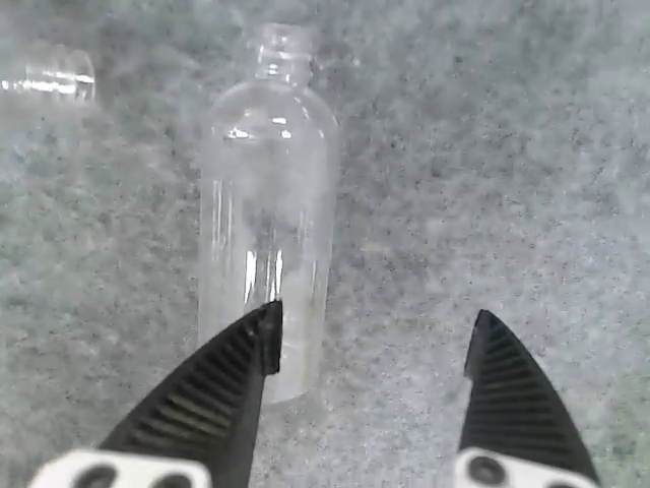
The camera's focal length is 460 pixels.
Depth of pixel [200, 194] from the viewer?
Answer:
Around 165 millimetres
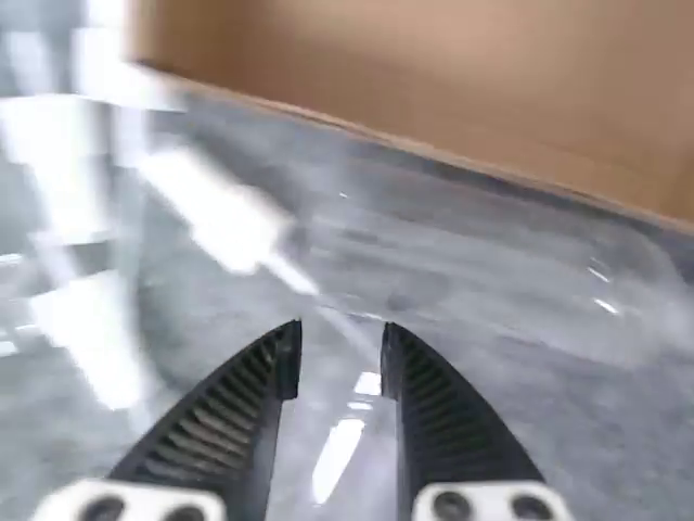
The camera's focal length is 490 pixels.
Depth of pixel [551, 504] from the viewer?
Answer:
Around 76 millimetres
